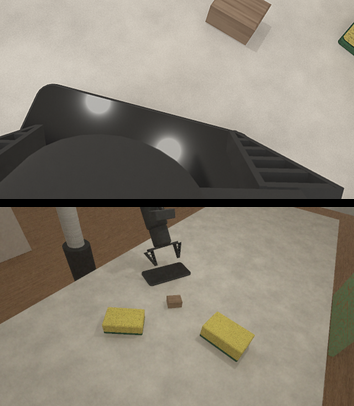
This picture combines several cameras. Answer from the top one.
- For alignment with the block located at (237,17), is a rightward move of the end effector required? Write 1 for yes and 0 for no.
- 1
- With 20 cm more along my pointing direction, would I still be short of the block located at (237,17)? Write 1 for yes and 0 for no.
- 0
